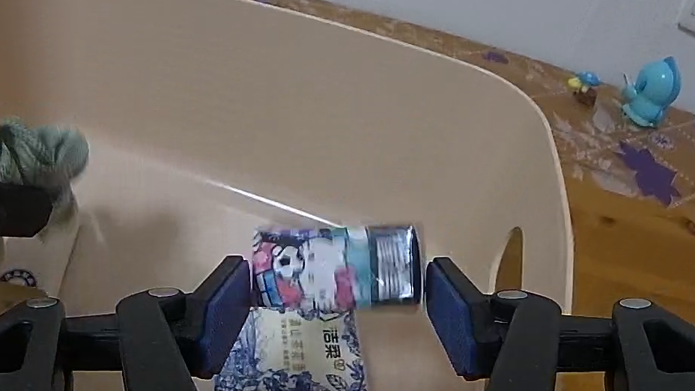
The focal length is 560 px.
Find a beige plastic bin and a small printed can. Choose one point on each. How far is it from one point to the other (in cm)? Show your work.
Beige plastic bin: at (227, 117), depth ≈ 29.9 cm
Small printed can: at (318, 269), depth ≈ 13.0 cm
Offset across the image ≈ 7.2 cm
Depth offset = 29.9 − 13.0 = 16.9 cm
Distance = √(offset across the image² + depth offset²) = √(7.2² + 16.9²) = 18.4 cm
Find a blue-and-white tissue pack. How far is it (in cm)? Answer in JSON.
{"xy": [289, 367], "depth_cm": 21.8}
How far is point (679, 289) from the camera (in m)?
0.323
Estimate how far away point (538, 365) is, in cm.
7.3
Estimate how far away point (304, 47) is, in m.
0.269
